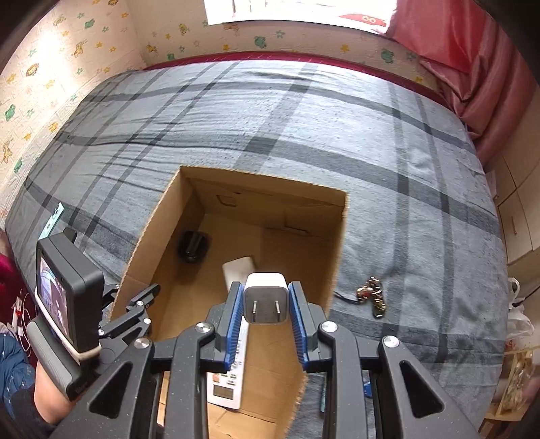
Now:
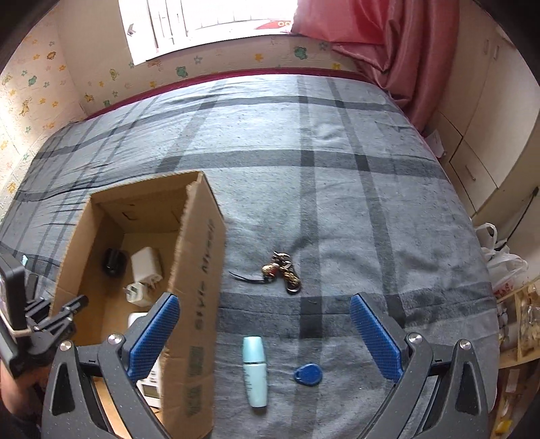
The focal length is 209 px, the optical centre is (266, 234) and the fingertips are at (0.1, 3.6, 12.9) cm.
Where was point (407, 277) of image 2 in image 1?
[456, 321]
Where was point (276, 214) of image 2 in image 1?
[375, 237]
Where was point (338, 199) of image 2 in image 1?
[424, 236]
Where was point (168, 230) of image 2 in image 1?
[265, 226]
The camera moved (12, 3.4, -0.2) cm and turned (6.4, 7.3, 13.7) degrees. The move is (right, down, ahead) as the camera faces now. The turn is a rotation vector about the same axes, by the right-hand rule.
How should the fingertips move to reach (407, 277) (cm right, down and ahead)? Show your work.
In image 1: (456, 321)
Lens distortion: too large to triangulate
Depth ≈ 24.6 cm
Right of the camera ≈ 20.4 cm
Down from the camera ≈ 6.2 cm
Offset = (right, down, depth) − fingertips = (20.4, 6.2, 24.6) − (0.1, 3.6, 12.9) = (20.3, 2.6, 11.7) cm
Between the fingers? no
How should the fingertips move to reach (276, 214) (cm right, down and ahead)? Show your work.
In image 1: (375, 237)
Lens distortion: too large to triangulate
Depth ≈ 32.4 cm
Right of the camera = (x − centre x) × depth ÷ focal length = (276 − 266) × 32.4 ÷ 209 = 1.6 cm
Down from the camera = (y − centre y) × depth ÷ focal length = (214 − 234) × 32.4 ÷ 209 = -3.1 cm
Offset = (right, down, depth) − fingertips = (1.6, -3.1, 32.4) − (0.1, 3.6, 12.9) = (1.5, -6.7, 19.5) cm
Between the fingers? no
